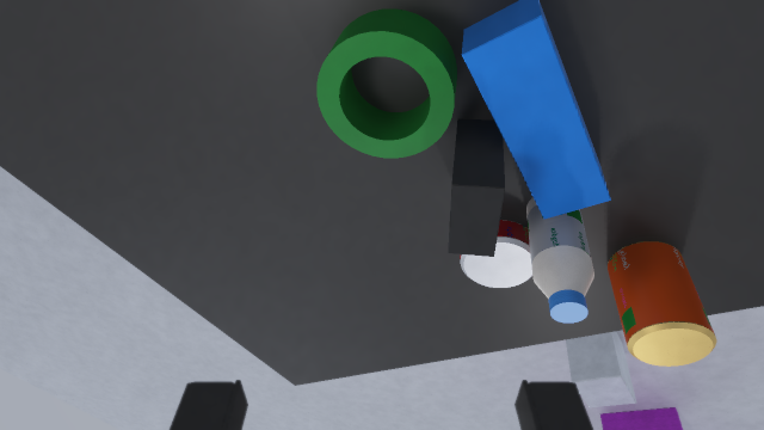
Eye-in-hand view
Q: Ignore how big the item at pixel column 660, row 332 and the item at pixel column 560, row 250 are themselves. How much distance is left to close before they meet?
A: 0.067 m
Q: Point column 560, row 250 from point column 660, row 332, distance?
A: 0.125 m
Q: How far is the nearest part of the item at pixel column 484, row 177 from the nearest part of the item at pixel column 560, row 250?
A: 0.042 m
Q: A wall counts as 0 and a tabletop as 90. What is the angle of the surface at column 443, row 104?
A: 90 deg
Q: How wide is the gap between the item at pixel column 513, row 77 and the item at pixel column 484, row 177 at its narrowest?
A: 0.005 m
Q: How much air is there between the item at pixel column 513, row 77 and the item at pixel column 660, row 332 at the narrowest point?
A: 0.112 m
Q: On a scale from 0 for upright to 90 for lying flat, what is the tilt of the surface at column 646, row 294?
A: 0 deg
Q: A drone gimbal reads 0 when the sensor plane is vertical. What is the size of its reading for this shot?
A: 46 deg
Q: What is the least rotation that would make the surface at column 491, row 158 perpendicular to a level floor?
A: 0 deg
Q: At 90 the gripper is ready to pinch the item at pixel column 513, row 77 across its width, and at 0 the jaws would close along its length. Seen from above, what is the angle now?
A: 58 deg
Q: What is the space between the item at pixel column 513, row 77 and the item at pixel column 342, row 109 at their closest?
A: 0.016 m
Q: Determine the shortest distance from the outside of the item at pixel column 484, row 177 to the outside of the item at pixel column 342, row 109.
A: 0.016 m
